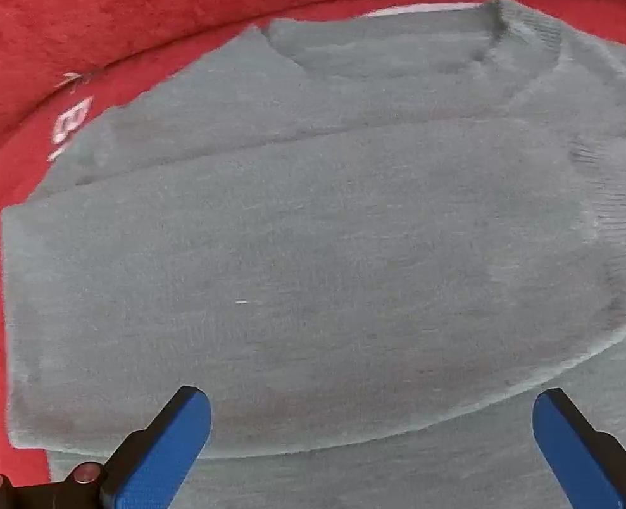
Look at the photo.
Q: Quick one: pixel 463,499 nearer the lens than pixel 424,154? Answer yes or no.
A: Yes
Q: Camera-to-pixel 295,329 range, in inches?
A: 5.3
Q: What's the range from the camera to pixel 135,328, in inches?
A: 5.9
Q: From this vantage point, how far off is pixel 363,438, in inches?
A: 4.7
Q: I'm wondering how far pixel 424,154 is from pixel 463,499. (in inches)
A: 4.9
